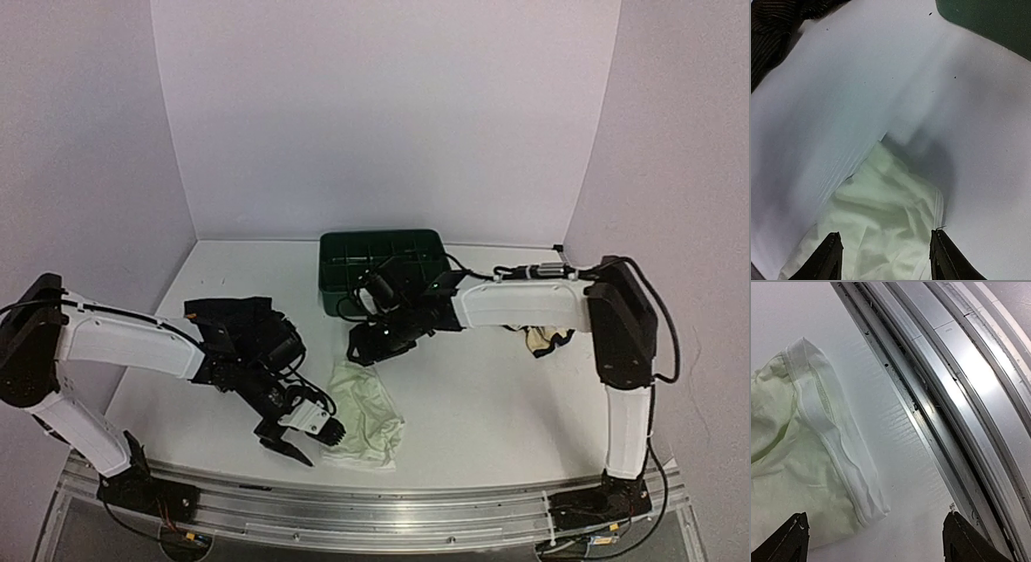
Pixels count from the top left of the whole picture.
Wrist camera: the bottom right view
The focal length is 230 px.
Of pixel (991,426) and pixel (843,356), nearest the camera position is pixel (991,426).
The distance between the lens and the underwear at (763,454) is 153 millimeters.
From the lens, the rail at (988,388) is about 147 millimeters away.
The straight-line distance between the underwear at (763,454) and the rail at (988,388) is 173 millimeters.
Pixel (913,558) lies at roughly 143 millimeters from the camera.
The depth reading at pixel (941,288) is 161 millimeters.
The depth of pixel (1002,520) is 140 millimeters.
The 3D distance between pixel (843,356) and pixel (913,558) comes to 162 millimeters.
